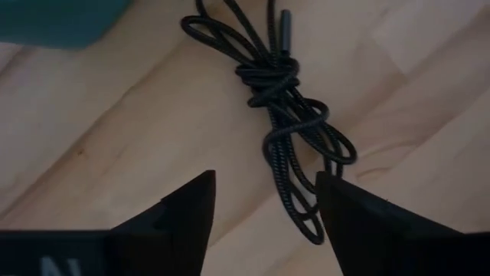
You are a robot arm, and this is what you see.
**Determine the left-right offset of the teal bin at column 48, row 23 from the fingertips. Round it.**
12 cm left

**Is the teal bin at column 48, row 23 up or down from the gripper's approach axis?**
up

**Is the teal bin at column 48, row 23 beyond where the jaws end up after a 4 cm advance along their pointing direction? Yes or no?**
yes

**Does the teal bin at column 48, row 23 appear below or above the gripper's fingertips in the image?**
above

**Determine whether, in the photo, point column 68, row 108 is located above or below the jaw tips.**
above

